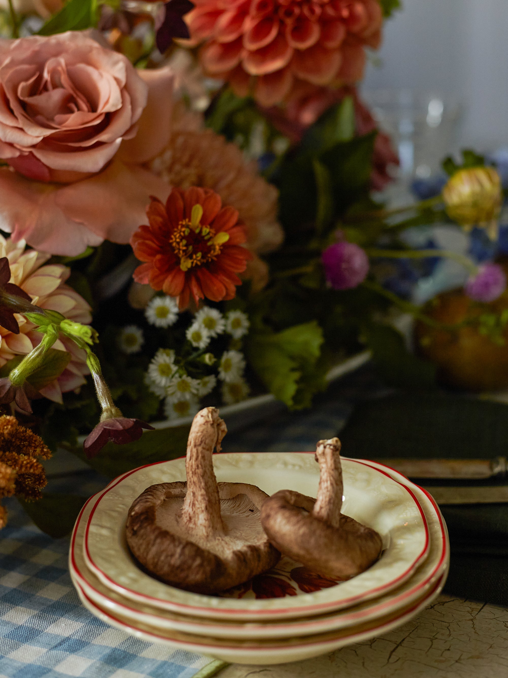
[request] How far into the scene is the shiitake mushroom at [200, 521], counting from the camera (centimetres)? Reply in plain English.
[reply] The depth of the shiitake mushroom at [200, 521] is 36.7 centimetres.
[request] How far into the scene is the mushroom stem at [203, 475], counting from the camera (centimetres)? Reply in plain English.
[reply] The depth of the mushroom stem at [203, 475] is 37.2 centimetres.
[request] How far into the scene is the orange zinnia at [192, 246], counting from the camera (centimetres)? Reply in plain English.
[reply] The depth of the orange zinnia at [192, 246] is 44.7 centimetres.
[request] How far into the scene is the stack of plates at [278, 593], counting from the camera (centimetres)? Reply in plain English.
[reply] The depth of the stack of plates at [278, 593] is 36.4 centimetres.
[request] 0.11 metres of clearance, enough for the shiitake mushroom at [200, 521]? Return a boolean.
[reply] True
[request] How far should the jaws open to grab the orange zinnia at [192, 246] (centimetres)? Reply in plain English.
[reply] The orange zinnia at [192, 246] is approximately 5.8 centimetres in width.
